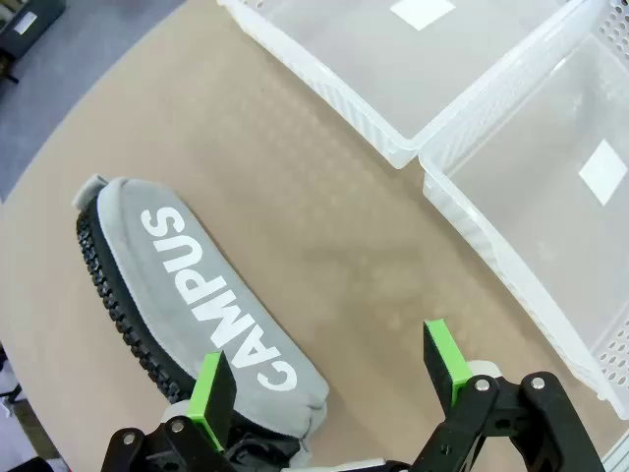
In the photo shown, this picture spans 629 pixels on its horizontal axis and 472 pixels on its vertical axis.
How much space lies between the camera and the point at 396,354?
23.4 centimetres

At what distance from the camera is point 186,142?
273mm

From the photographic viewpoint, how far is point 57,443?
0.860ft

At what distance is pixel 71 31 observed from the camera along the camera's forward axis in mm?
1508

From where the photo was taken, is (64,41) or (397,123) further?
(64,41)

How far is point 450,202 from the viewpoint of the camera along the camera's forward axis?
0.181 meters

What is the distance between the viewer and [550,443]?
0.064 m

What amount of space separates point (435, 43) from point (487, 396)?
0.270 metres

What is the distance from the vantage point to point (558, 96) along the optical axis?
0.232 metres

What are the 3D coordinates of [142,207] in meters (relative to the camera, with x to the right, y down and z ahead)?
(-0.113, -0.022, 0.213)

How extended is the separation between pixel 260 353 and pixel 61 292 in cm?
21.6

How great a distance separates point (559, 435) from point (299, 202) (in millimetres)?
218

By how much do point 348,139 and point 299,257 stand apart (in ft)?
0.306

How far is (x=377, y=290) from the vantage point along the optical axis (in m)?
0.240

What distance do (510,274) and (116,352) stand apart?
11.66 inches

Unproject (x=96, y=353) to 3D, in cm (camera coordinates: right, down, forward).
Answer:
(-19.4, 9.9, 26.4)

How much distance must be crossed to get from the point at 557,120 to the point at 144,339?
1.061 ft

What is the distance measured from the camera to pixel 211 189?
0.265 meters

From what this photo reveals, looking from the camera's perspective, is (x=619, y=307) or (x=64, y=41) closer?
(x=619, y=307)

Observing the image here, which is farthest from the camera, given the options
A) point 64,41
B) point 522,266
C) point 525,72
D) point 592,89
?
point 64,41

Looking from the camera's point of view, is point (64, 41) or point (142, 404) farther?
point (64, 41)

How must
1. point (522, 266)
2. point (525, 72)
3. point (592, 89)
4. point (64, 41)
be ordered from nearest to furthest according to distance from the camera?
point (522, 266)
point (525, 72)
point (592, 89)
point (64, 41)

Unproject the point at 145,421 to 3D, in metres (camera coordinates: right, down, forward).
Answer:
(-0.144, 0.152, 0.251)
